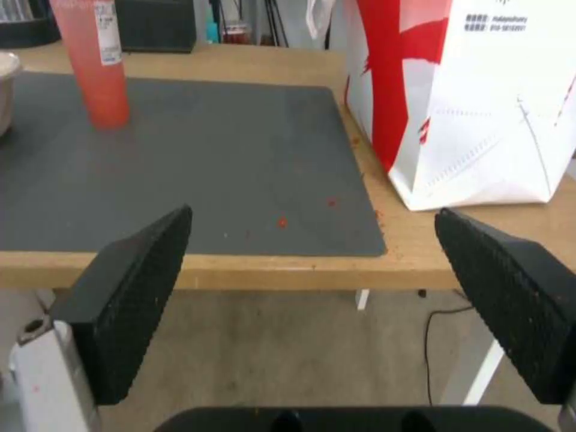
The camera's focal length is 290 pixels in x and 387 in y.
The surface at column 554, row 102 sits 32 centimetres from the camera.
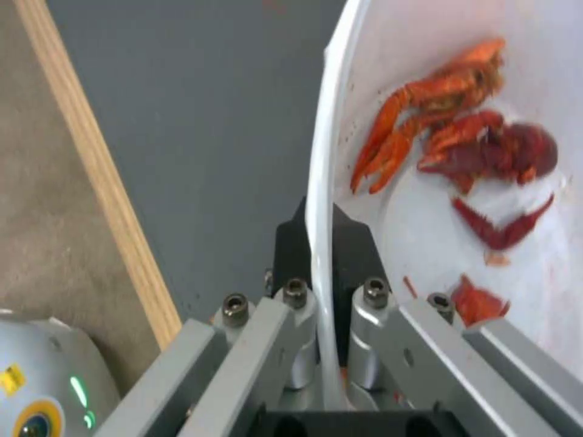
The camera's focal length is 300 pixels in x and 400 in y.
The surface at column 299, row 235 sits 11 centimetres from the camera.
